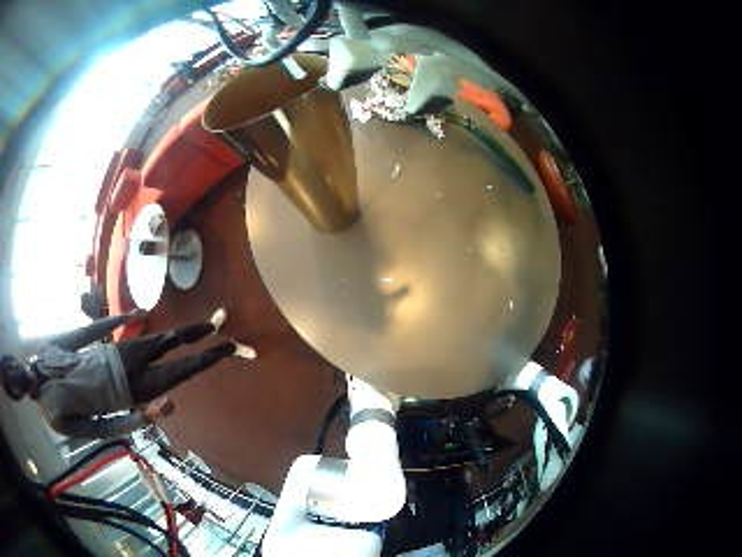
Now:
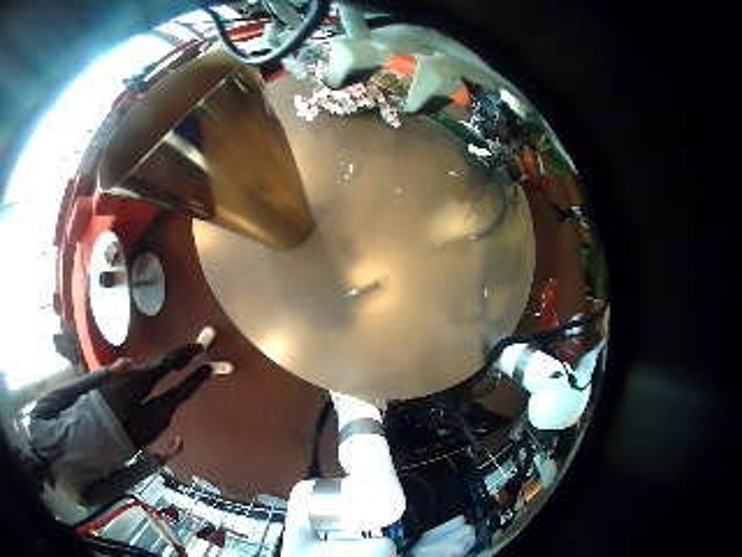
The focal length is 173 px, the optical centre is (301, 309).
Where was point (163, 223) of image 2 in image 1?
[208, 206]
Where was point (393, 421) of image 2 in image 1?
[403, 422]
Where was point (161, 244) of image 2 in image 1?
[203, 225]
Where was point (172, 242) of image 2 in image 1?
[214, 225]
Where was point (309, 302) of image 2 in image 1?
[344, 286]
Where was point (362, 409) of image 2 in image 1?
[377, 400]
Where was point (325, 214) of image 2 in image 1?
[370, 207]
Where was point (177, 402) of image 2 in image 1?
[190, 372]
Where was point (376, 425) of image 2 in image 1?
[388, 417]
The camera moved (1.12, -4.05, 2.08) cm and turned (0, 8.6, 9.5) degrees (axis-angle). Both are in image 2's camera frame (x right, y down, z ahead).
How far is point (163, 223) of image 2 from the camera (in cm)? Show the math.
Match in image 1: (208, 206)
Lens distortion: too large to triangulate
Depth by eye: about 120.6 cm
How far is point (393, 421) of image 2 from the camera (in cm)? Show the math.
Match in image 1: (403, 422)
Lens distortion: too large to triangulate
Depth by eye: about 42.3 cm
